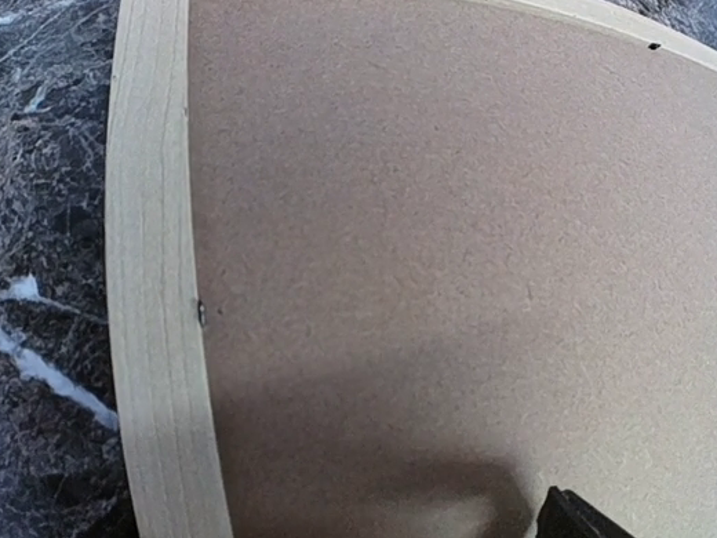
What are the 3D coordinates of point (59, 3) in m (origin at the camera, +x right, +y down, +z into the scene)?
(-0.096, -0.087, 0.116)

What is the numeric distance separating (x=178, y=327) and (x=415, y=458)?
0.063 metres

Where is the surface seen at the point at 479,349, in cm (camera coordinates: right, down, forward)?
(3.1, 2.0, 11.7)

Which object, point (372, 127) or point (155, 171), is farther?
point (372, 127)

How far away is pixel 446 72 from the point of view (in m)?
0.141

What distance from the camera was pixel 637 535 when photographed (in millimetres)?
112

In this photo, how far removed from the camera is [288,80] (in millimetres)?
126

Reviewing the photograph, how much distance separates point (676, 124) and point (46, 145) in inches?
9.49

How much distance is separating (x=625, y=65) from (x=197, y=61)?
17.6 centimetres

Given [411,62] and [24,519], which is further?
[411,62]

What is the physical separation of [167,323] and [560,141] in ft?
0.435

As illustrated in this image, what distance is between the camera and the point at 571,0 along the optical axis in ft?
0.567

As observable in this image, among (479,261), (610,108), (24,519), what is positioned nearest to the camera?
(24,519)

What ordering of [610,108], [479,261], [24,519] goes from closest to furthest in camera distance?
[24,519], [479,261], [610,108]

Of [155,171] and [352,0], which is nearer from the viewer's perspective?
[155,171]

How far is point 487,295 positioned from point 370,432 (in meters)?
0.047

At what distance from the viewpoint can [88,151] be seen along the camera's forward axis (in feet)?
0.355

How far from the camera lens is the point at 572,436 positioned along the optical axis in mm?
116

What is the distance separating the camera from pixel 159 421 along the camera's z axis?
91 mm

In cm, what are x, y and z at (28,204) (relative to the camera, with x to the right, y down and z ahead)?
(-8.4, -1.7, 10.0)

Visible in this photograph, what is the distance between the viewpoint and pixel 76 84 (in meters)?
0.111

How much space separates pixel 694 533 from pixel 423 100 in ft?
0.569

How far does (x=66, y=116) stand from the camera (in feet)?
0.355
